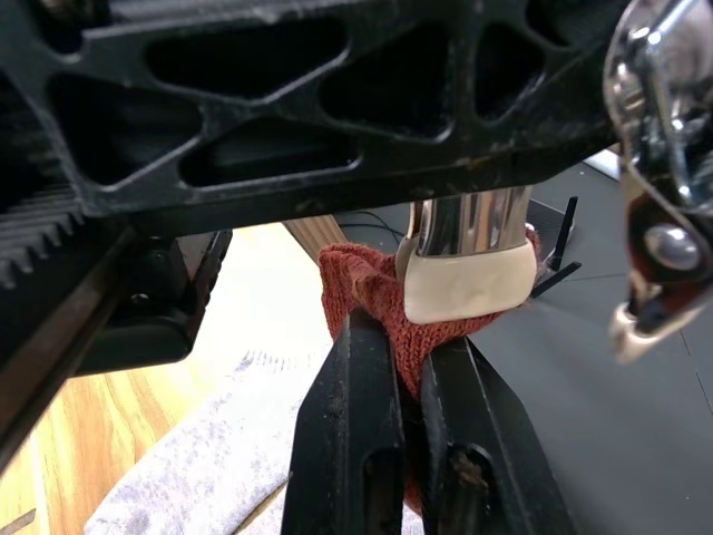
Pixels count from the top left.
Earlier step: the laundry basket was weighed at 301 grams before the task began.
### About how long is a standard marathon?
About 42 kilometres

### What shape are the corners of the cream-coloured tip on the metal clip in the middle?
Rounded

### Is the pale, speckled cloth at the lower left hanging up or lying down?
Lying down

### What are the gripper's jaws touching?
The jaws are gripping a piece of rust-red knitted fabric.

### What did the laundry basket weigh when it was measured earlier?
It weighed 301 grams.

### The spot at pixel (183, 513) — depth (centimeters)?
25.4

